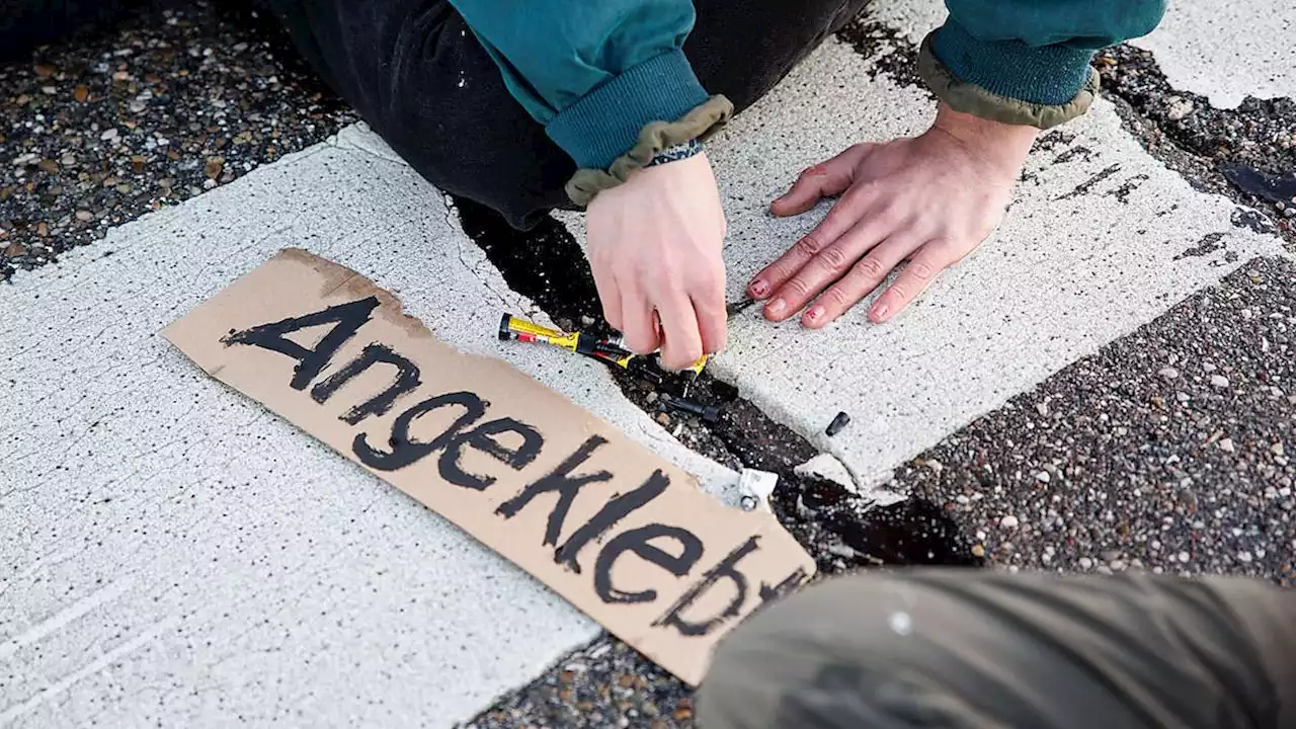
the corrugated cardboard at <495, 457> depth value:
1023 mm
